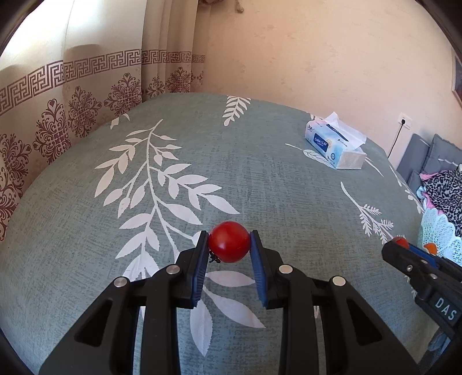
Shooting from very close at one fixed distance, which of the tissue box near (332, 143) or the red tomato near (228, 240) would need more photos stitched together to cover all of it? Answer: The tissue box.
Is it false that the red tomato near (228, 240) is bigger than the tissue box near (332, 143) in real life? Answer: Yes.
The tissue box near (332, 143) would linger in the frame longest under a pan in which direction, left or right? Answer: Right.
